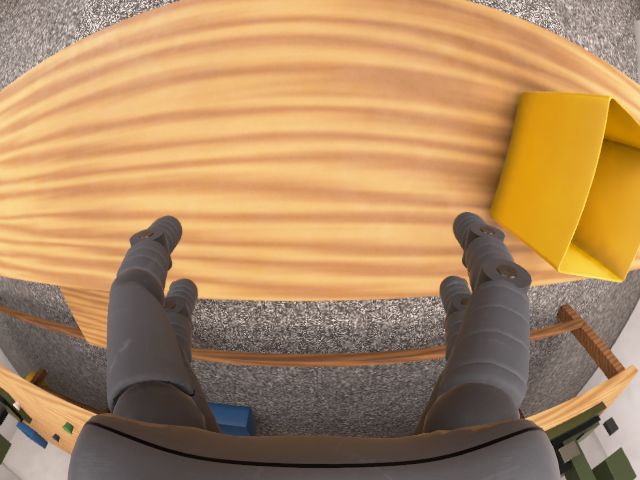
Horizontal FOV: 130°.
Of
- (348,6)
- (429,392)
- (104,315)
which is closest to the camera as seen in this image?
(348,6)

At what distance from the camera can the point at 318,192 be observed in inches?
15.63

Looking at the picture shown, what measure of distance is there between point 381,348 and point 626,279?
8.469ft

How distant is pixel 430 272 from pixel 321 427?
91.77 inches

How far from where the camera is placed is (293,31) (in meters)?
0.300

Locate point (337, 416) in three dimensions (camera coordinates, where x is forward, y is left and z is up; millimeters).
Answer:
(2040, -146, -1474)

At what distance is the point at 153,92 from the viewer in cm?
32.6

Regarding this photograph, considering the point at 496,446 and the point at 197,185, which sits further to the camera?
the point at 197,185

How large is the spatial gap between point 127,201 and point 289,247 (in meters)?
0.291

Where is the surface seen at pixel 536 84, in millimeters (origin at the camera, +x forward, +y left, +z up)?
(312, -350, 251)

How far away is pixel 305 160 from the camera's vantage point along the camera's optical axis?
1.238 ft

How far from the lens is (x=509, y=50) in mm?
293

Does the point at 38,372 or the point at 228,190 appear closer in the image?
the point at 228,190

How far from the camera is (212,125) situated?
13.90 inches

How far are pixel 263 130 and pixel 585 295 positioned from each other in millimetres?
2646

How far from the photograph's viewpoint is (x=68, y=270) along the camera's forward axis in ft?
1.508

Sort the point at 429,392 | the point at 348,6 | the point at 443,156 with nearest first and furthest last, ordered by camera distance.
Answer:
the point at 348,6, the point at 443,156, the point at 429,392

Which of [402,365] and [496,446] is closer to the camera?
[496,446]

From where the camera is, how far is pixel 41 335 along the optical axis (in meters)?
1.810

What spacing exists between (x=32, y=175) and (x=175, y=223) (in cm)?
60.5

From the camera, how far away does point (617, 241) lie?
28.4 centimetres

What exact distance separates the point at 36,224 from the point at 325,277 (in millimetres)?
664

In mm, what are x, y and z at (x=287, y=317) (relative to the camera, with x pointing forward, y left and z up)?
(1552, 184, -439)
